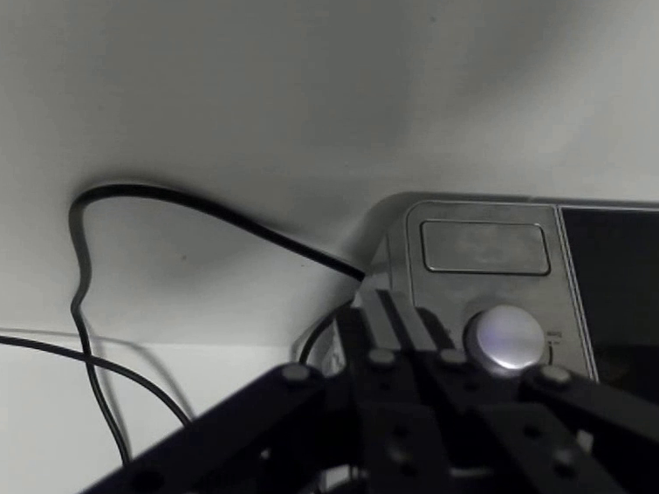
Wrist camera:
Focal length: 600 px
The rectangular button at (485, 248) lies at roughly 29.4 cm from the camera.
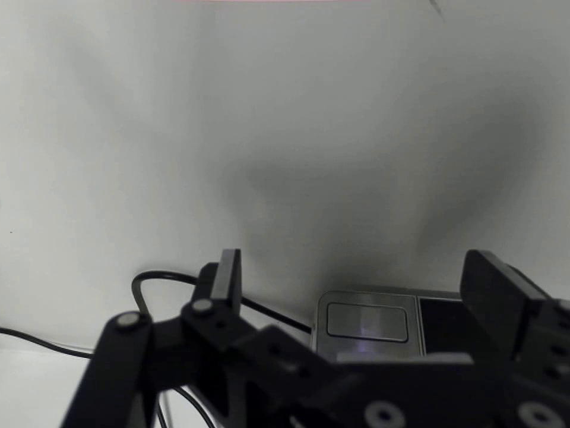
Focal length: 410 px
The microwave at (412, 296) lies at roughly 32.6 cm from the camera.
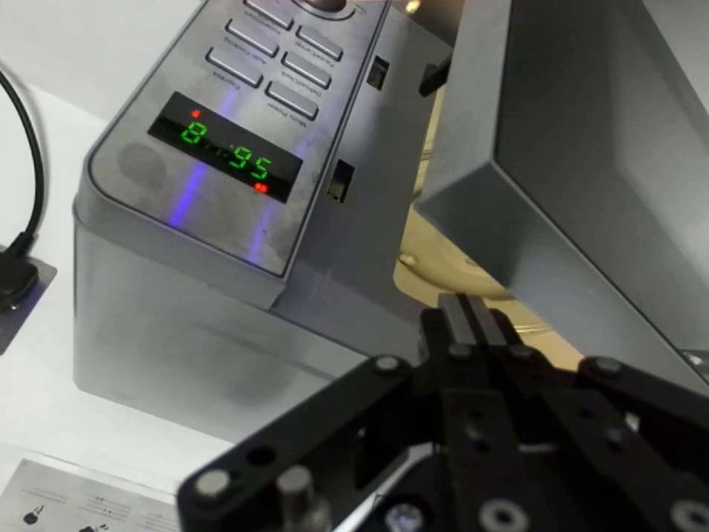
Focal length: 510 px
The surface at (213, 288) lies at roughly 19.6 cm from the camera.
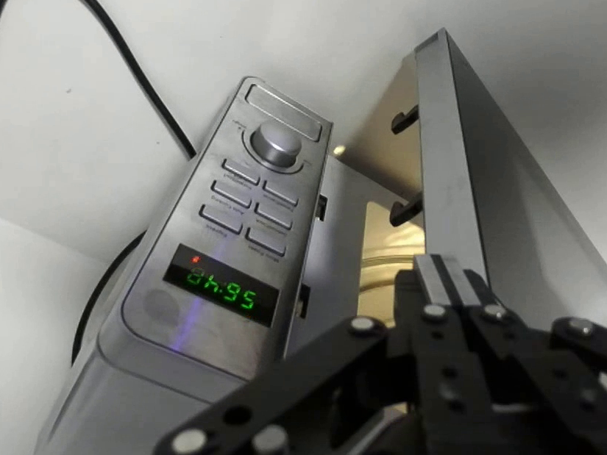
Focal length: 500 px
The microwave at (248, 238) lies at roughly 27.1 cm from the camera.
